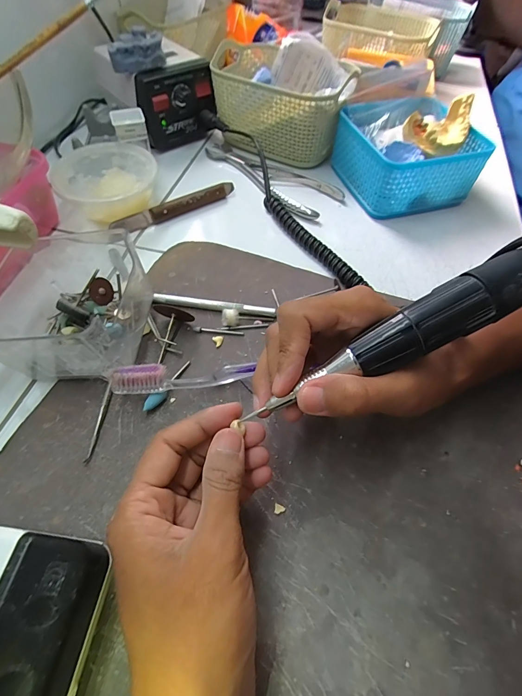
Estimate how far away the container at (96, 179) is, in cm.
37.4
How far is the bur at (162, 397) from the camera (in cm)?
25.9
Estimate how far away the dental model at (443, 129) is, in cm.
39.0
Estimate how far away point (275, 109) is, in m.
0.399
